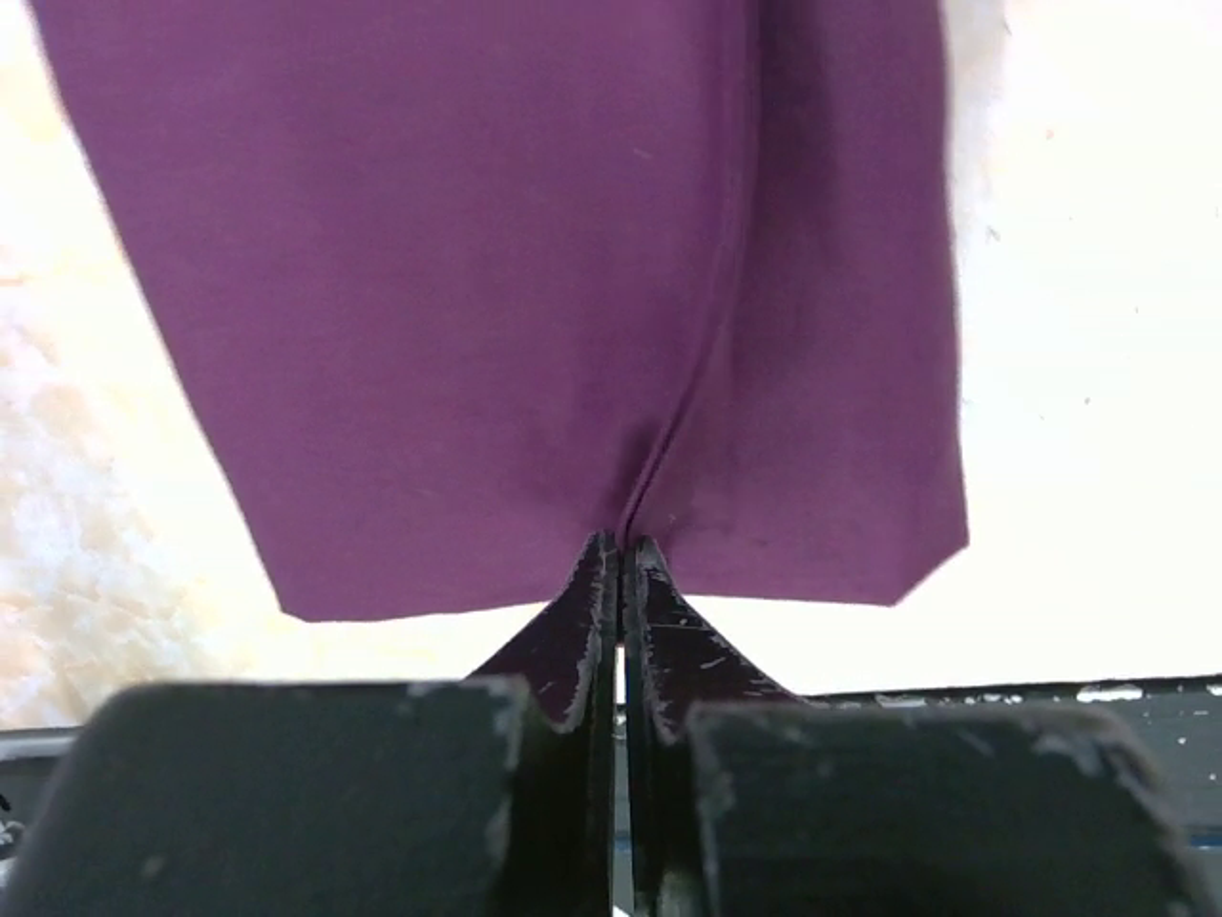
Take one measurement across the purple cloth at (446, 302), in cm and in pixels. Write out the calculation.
Actual size ≈ 19.6 cm
Opposite edges: (153, 311), (951, 287)
Size in pixels = √((951 - 153)² + (311 - 287)²) = 798 px
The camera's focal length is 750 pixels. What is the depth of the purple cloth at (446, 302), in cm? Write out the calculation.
Distance from the camera = focal length · actual size / size in pixels = 750 · 19.6 / 798 = 18.4 cm
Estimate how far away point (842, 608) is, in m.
0.249
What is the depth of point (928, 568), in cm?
19.4
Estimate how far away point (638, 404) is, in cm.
17.7
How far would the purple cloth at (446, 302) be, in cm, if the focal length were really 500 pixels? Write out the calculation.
Distance from the camera = focal length · actual size / size in pixels = 500 · 19.6 / 798 = 12.3 cm
